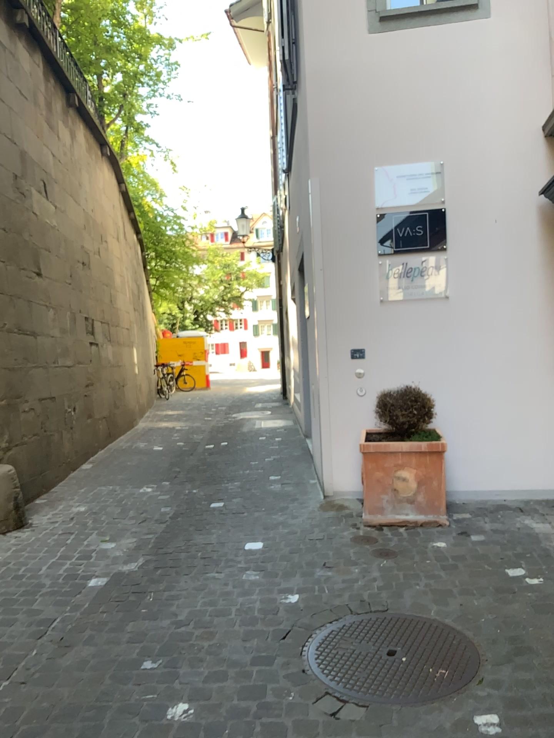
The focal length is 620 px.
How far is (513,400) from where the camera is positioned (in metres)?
4.54

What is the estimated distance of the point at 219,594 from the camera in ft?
10.5

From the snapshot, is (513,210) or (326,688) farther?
(513,210)

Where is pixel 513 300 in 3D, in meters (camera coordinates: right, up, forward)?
(1.71, 0.49, 4.52)

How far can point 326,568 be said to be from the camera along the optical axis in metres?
3.45

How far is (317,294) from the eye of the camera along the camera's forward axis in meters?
4.76

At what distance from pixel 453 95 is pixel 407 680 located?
3.98 m

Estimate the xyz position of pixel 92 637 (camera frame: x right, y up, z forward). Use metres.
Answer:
(-0.85, -1.24, 2.85)

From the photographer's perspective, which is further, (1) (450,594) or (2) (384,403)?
(2) (384,403)

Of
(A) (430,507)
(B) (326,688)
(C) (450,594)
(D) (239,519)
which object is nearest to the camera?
(B) (326,688)

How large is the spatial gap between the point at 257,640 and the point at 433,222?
10.5 feet

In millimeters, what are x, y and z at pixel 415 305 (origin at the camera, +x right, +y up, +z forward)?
(1027, 458, 4641)

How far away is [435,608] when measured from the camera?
9.50 feet

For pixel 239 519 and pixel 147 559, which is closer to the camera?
pixel 147 559

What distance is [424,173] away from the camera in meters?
4.61

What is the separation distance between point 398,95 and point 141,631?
401 cm

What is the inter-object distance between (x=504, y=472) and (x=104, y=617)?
2980mm

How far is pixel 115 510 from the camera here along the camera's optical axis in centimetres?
478

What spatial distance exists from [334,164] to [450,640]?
11.3ft

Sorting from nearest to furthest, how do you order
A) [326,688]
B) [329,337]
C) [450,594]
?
[326,688] < [450,594] < [329,337]

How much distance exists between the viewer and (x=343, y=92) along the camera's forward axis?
4715 mm

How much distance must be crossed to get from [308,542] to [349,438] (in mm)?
1052

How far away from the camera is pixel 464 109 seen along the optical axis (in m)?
4.56
